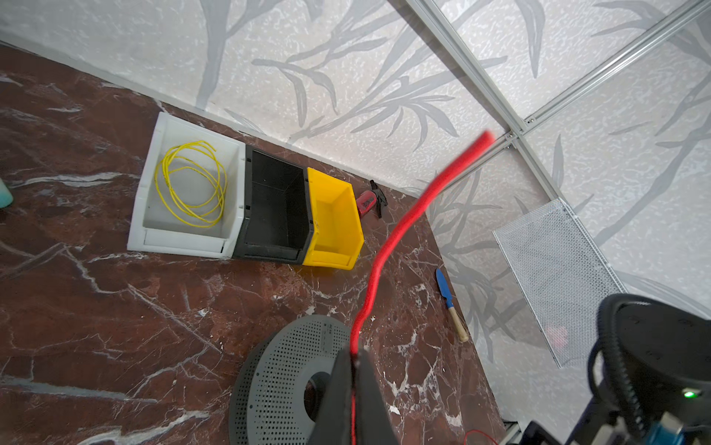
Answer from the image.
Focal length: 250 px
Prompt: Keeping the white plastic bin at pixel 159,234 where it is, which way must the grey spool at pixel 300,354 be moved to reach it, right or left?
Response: Left

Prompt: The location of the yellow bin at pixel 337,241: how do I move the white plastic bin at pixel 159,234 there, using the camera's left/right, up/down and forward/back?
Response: Right 212 mm, then down 29 mm, then forward 254 mm

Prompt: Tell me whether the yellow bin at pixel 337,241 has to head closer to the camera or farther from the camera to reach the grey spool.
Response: Closer

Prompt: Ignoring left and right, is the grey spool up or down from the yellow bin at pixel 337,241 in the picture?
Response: Down

